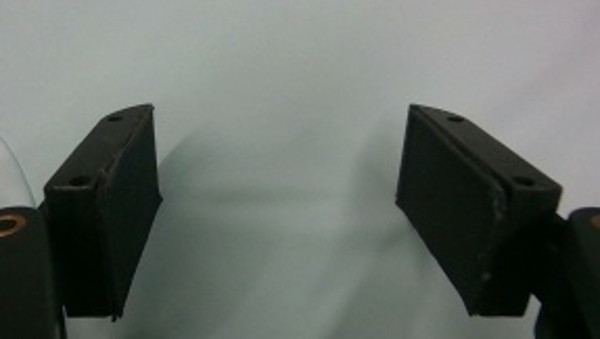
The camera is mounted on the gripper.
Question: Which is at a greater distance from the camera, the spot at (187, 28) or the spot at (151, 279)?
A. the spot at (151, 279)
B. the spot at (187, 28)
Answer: B

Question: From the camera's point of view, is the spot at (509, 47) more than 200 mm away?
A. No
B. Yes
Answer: A

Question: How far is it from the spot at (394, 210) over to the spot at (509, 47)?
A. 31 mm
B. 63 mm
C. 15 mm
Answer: B

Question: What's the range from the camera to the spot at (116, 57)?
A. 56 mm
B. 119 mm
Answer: B

